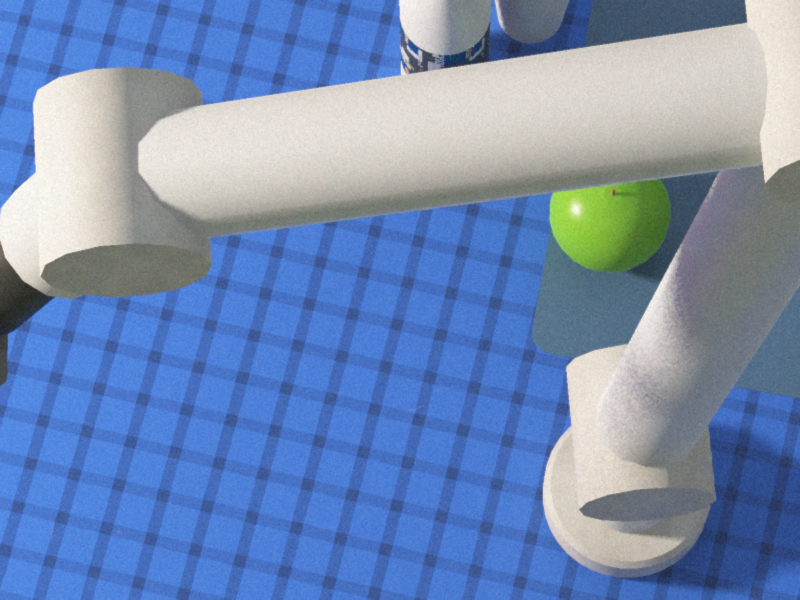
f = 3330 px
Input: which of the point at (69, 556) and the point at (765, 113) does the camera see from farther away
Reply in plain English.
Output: Of the point at (69, 556) and the point at (765, 113), the one with the larger depth is the point at (69, 556).
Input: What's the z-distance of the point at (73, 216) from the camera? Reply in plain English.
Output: Relative to the camera, the point at (73, 216) sits at a depth of 161cm.
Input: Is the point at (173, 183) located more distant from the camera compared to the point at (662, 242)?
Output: no
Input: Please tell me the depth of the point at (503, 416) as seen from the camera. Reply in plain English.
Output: The distance from the camera to the point at (503, 416) comes out to 223cm.
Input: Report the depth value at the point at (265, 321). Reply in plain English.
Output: The camera sees the point at (265, 321) at a depth of 225cm.
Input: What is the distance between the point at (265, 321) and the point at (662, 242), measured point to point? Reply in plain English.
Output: The segment joining the point at (265, 321) and the point at (662, 242) has a length of 27cm.
